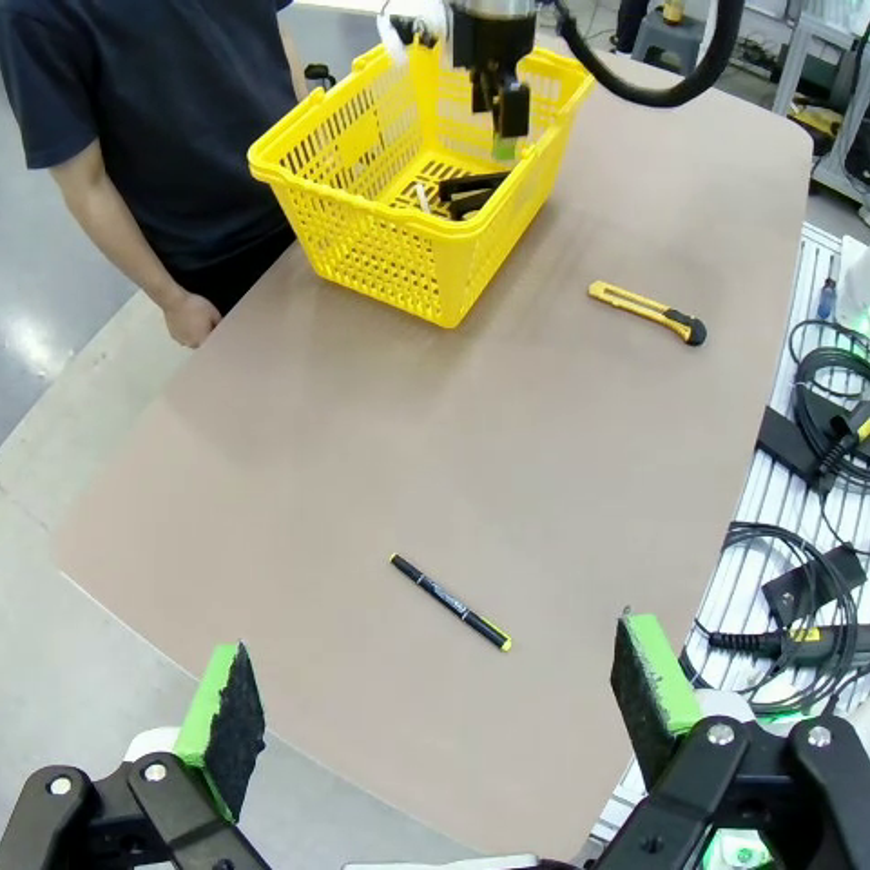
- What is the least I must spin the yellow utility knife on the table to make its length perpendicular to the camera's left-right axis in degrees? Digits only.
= 57
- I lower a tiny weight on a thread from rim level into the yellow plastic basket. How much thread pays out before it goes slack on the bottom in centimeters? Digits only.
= 18.1
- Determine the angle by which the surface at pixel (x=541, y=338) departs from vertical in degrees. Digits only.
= 90
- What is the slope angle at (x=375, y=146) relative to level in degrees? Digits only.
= 83
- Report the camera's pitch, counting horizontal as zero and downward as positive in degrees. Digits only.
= 61
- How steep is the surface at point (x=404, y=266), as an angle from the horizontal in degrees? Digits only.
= 82
